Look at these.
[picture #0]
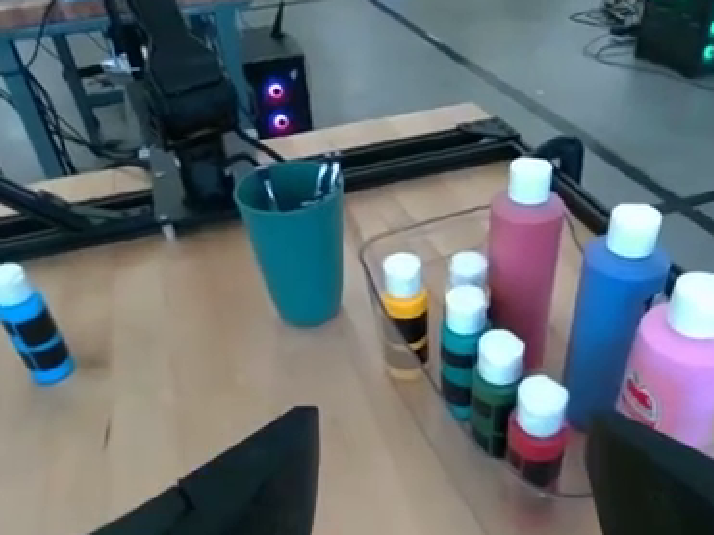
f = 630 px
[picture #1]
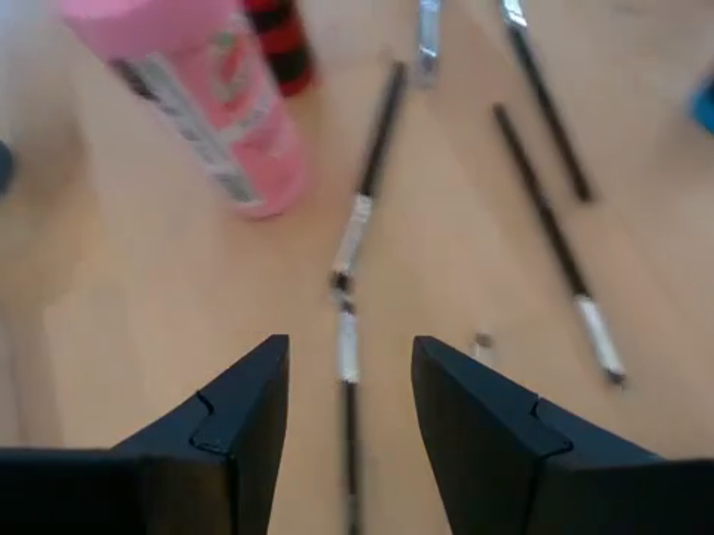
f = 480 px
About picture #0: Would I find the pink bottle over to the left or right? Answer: right
